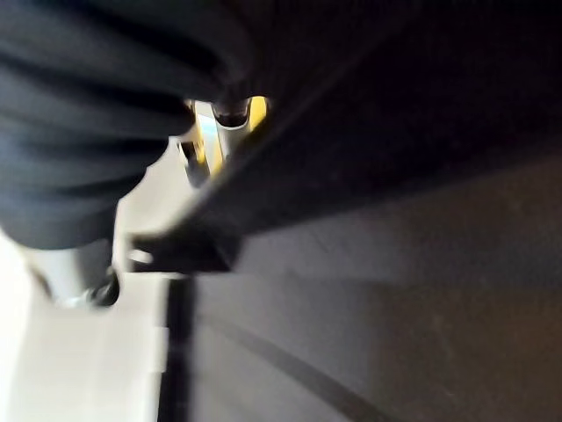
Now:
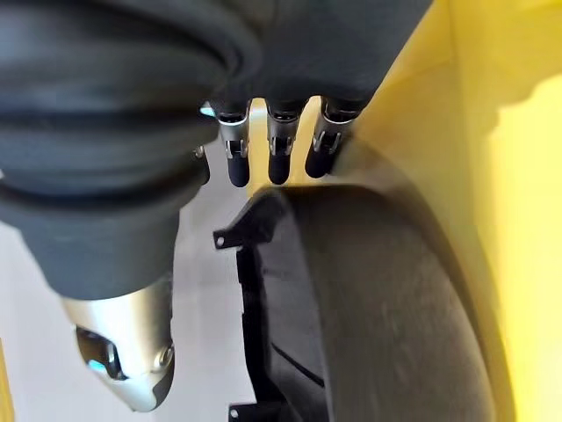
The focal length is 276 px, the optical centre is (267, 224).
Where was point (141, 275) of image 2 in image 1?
on the gripper
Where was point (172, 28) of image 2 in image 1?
on the gripper
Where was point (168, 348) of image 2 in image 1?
on the gripper
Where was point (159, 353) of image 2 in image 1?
on the gripper
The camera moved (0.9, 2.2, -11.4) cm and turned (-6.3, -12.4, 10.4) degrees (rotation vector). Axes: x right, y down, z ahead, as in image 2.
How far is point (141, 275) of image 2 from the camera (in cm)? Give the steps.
Same point in image 1: it moves with the camera, so can't triangulate
Estimated depth: about 7.5 cm
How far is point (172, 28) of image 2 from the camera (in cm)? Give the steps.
Same point in image 1: it moves with the camera, so can't triangulate
Estimated depth: about 4.3 cm
